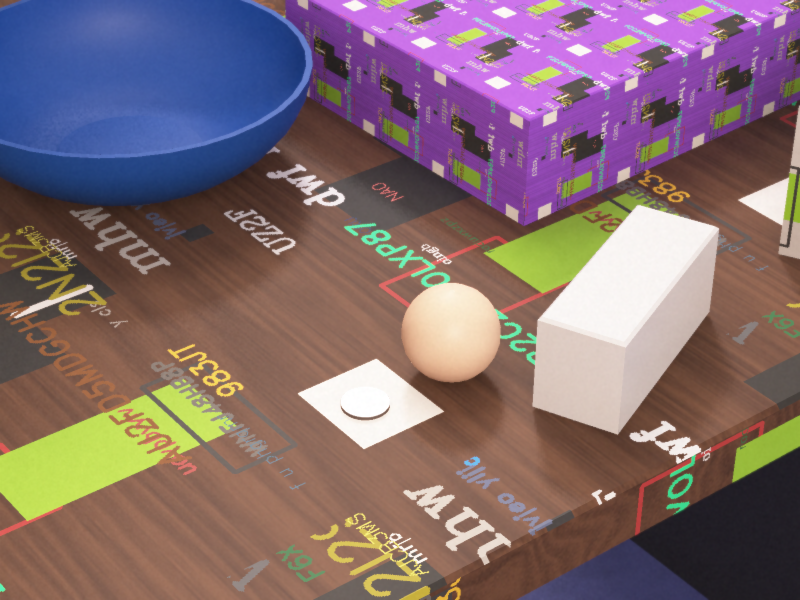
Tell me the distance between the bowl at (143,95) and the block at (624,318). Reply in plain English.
32.8 cm
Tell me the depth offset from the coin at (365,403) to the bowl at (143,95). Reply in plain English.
20.1 cm behind.
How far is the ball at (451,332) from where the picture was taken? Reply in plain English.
Approximately 76.9 cm.
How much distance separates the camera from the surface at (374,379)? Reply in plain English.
About 79.6 cm.
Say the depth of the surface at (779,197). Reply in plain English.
Looks like 91.7 cm.
